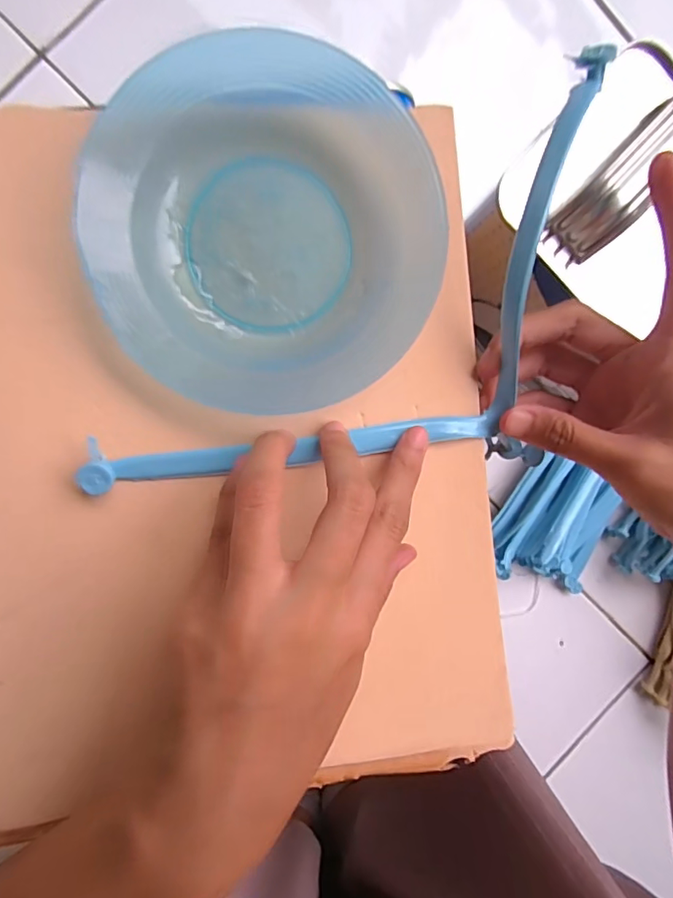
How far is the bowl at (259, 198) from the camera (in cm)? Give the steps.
Opposite edges: (259, 29), (259, 416)
Real span ~ 14.8 cm
Apparent span = 416 - 29 = 387 px
Focal length ~ 490 px
Distance = focal length * real span / apparent span = 490 * 14.8 / 387 = 18.7 cm
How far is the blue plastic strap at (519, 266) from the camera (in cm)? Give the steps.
Opposite edges: (74, 480), (615, 51)
Real span ~ 28.0 cm
Apparent span = sqrt((615 - 74)**2 + (480 - 51)**2) = 690 px
Distance = focal length * real span / apparent span = 490 * 28.0 / 690 = 19.9 cm
